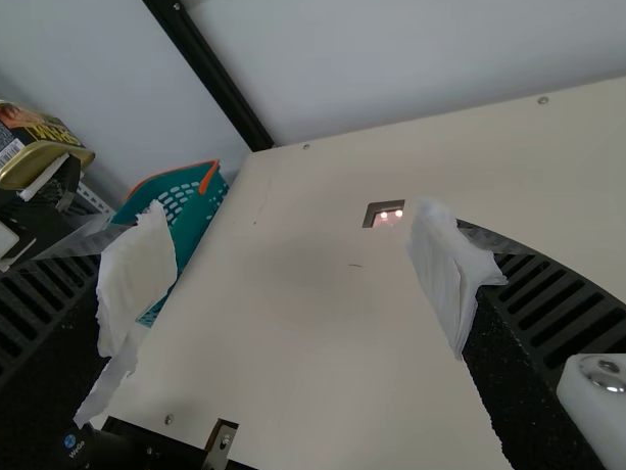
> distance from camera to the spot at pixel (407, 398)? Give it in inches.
17.1in.
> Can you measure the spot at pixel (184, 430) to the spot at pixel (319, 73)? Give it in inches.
25.4in.
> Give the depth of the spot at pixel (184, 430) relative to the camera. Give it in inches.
21.5in.
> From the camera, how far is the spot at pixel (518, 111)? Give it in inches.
24.3in.
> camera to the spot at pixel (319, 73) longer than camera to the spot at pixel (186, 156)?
No.
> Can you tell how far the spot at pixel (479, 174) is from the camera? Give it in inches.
22.7in.
